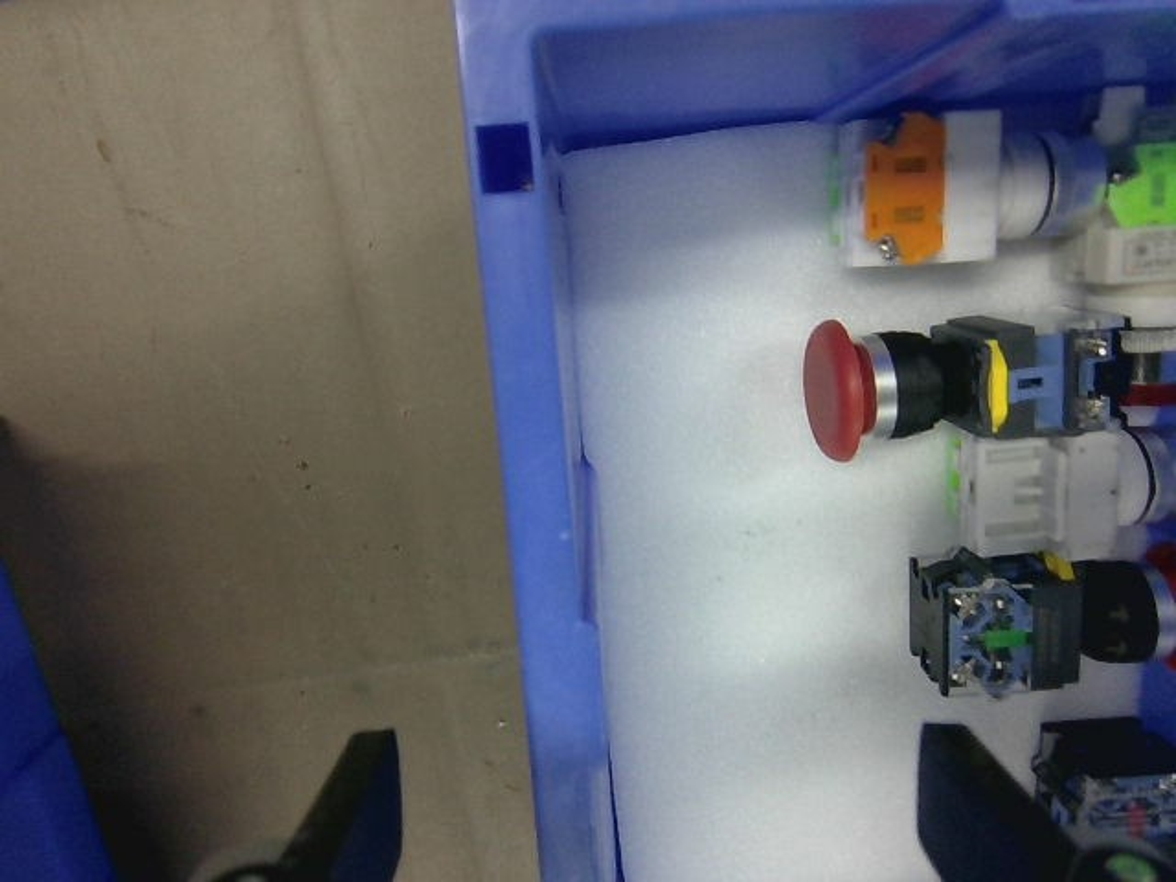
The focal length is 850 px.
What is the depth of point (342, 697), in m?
0.300
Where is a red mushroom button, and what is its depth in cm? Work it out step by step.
Location: (836, 384)
Edge pixels: (830, 320), (846, 462)
Size in the image = sqrt((846 - 830)^2 + (462 - 320)^2) = 143 px
Real size ≈ 3.9 cm
Depth = focal length * real size / size in the image = 850 * 3.9 / 143 = 23.2 cm
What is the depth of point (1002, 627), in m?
0.240
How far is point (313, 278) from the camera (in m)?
0.270
